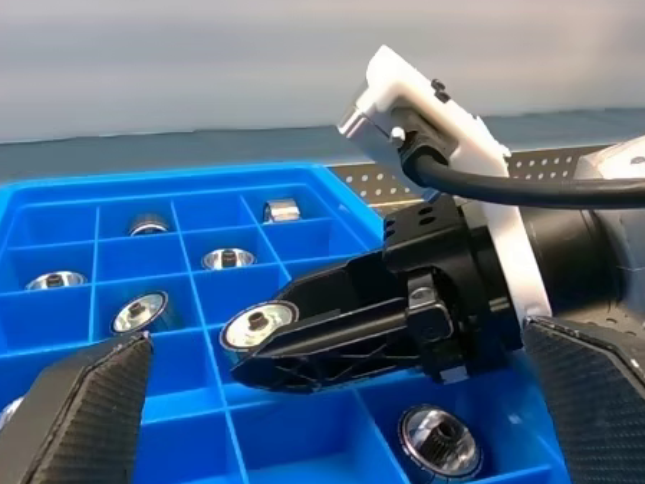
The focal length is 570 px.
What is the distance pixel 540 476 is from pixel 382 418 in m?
0.06

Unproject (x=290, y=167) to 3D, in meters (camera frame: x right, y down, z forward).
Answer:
(-0.023, -0.055, 0.423)

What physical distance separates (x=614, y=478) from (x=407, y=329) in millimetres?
104

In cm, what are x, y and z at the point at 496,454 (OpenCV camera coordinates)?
(6.7, 8.2, 21.8)

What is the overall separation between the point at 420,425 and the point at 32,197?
289 millimetres

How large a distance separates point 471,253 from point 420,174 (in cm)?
4.0

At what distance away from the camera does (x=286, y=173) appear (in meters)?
0.42

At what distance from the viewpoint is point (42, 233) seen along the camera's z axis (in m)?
0.36

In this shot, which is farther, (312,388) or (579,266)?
(312,388)

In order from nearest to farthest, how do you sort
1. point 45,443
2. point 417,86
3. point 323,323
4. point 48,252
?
1. point 45,443
2. point 417,86
3. point 323,323
4. point 48,252

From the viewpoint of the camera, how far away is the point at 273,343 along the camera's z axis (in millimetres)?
206

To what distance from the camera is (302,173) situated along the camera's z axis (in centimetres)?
42.4

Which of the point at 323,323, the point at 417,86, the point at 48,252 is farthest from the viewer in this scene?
the point at 48,252

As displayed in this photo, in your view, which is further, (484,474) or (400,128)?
(484,474)

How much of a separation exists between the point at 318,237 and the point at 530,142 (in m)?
0.42

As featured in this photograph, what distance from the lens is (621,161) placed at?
0.17m

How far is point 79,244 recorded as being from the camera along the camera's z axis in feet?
1.07

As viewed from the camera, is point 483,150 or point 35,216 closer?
point 483,150

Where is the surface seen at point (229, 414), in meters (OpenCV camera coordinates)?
(-0.034, 0.064, 0.204)

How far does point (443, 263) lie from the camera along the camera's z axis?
18.0 cm

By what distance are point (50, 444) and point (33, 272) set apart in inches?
11.41

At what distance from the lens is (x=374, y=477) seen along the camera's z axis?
0.20 metres

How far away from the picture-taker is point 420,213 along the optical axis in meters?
0.21
